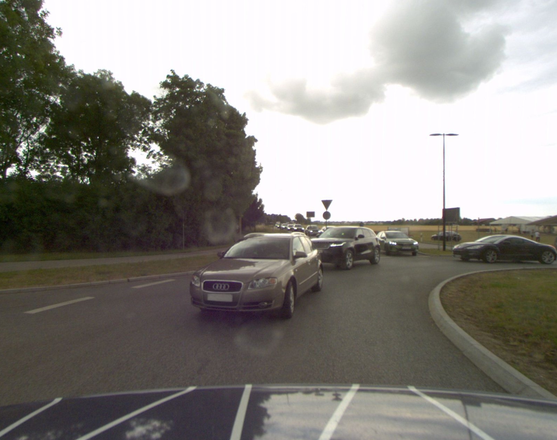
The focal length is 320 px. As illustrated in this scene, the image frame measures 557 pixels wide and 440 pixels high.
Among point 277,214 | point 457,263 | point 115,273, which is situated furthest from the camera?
point 277,214

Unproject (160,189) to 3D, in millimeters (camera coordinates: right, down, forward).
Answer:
(-7169, -1825, 18344)

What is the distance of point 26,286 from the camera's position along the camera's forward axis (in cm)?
863

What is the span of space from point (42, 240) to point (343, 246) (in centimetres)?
1594

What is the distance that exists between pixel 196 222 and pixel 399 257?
1358 cm

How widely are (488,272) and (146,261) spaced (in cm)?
1448

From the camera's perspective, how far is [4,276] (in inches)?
394

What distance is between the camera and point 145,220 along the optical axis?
18377 mm

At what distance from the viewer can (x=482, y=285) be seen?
9.59 m

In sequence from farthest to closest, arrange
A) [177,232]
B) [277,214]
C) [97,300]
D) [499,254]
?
[277,214] > [177,232] > [499,254] > [97,300]

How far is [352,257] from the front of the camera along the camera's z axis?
1241cm

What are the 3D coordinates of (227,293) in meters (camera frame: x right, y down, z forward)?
(-0.78, 1.08, 4.59)

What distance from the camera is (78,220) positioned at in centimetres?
1661

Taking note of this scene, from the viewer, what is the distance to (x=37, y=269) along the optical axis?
39.2ft

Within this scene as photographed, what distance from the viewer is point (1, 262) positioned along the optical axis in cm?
1299

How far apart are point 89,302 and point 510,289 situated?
1056 cm

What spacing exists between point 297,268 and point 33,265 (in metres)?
13.0

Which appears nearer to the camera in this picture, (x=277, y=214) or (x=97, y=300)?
(x=97, y=300)

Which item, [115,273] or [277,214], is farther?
[277,214]

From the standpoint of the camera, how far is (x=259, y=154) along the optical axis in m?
35.5

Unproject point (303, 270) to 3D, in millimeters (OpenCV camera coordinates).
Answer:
(467, 1021, 6450)

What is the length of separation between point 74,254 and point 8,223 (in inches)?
175

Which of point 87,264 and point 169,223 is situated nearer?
point 87,264
